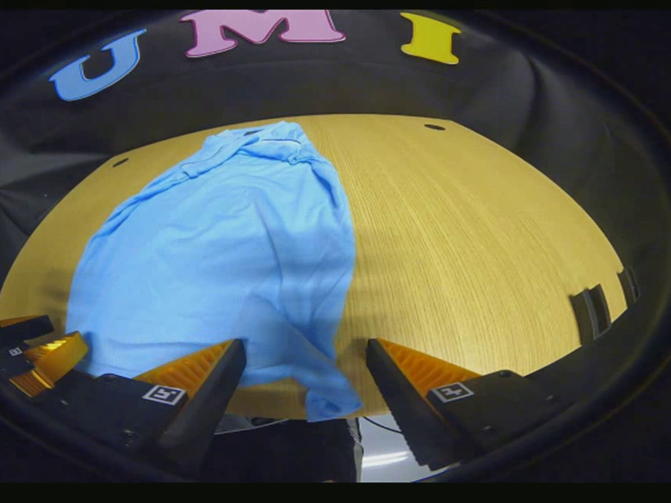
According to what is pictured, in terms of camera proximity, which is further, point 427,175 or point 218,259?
point 427,175

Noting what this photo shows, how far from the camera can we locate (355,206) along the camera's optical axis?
0.266 meters

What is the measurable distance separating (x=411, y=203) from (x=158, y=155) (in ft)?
2.142

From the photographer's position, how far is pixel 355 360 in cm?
15.2

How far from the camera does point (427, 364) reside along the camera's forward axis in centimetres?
10.4

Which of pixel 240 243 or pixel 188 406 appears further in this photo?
pixel 240 243

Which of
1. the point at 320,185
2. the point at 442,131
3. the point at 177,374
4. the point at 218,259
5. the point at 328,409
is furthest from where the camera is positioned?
the point at 442,131

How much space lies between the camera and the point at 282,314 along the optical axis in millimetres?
171

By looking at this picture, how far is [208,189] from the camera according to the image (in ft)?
0.947

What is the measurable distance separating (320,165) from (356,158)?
0.260 feet

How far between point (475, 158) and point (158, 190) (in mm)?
632

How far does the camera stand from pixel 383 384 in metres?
0.108

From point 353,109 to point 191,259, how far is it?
2.191ft

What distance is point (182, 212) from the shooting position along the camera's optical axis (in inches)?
9.89

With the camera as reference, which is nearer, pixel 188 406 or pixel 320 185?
pixel 188 406

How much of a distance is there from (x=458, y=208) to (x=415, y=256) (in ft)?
0.417

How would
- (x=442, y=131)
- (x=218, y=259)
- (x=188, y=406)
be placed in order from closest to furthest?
(x=188, y=406), (x=218, y=259), (x=442, y=131)

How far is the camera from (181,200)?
10.67 inches

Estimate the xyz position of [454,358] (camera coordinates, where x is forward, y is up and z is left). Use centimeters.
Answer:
(14.8, -9.4, -10.0)

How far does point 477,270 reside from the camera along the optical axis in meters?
0.205

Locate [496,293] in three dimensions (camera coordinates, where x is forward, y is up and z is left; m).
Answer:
(0.186, -0.045, -0.167)

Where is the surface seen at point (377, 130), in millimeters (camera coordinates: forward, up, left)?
(475, 326, -112)

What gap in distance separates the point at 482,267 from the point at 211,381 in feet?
0.836
